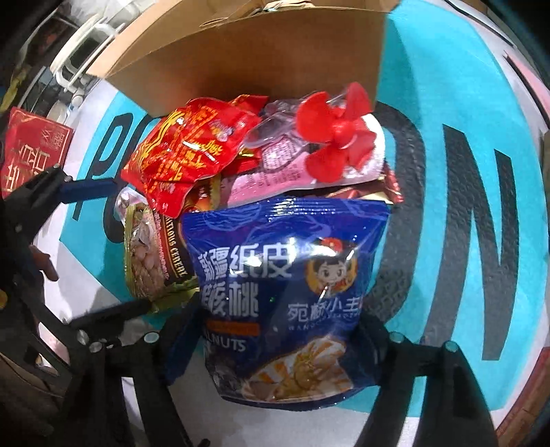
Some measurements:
In this image, the depth of the red fan at pixel 339,134 is roughly 8.7 centimetres.
In this image, the depth of the blue walnut bag at pixel 285,275 is roughly 7.7 centimetres.
In this image, the depth of the cardboard box at pixel 261,58 is roughly 9.6 centimetres.
In this image, the depth of pixel 196,120 is roughly 12.2 centimetres.
In this image, the depth of pixel 260,196 is roughly 12.8 centimetres.
In this image, the depth of pixel 239,331 is roughly 7.9 centimetres.
The depth of pixel 426,266 is 10.5 centimetres.
